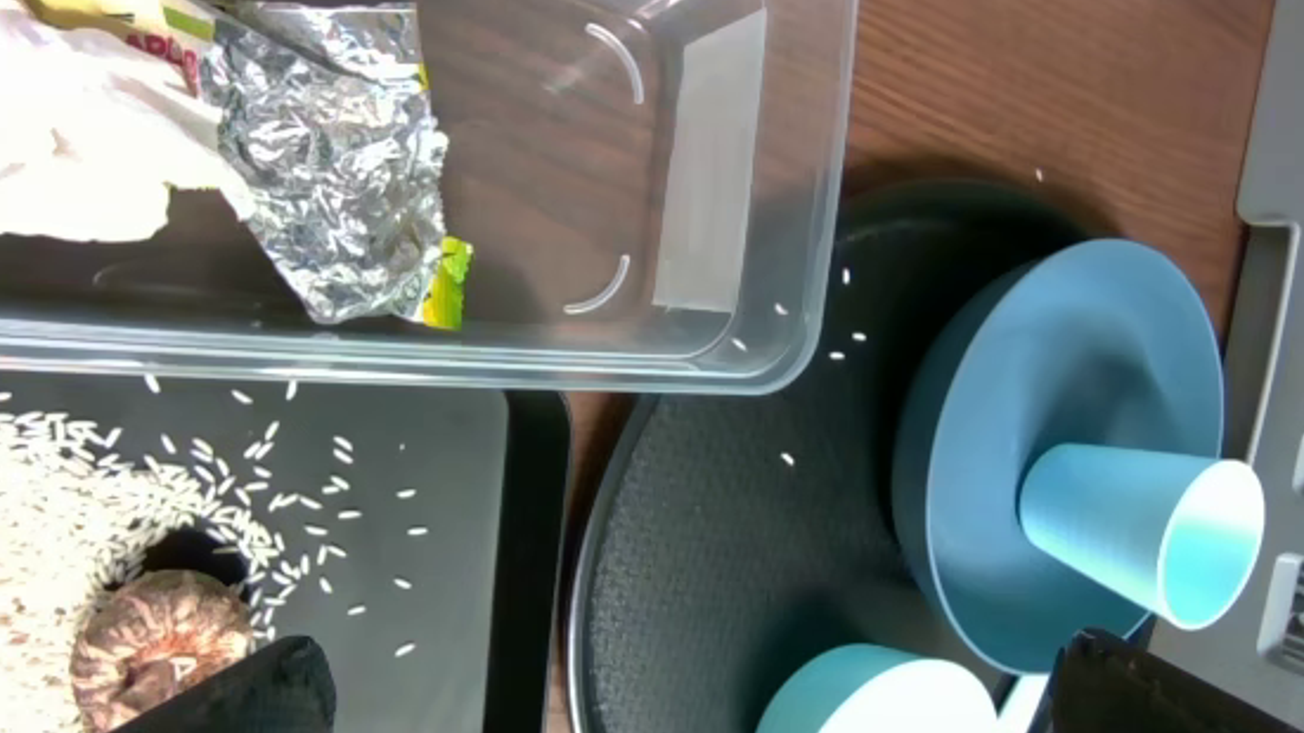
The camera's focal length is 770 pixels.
What is the distance between the camera and the cup at 1148,519 (centimetres)?
Answer:
Depth: 32.4 centimeters.
Let's figure out how wide the cup at 1148,519 is. In centimetres, please.
Answer:
I'd say 6.7 centimeters.
Find the depth of the round black tray at 744,575. In centimetres, please.
Answer:
That's 32.7 centimeters.
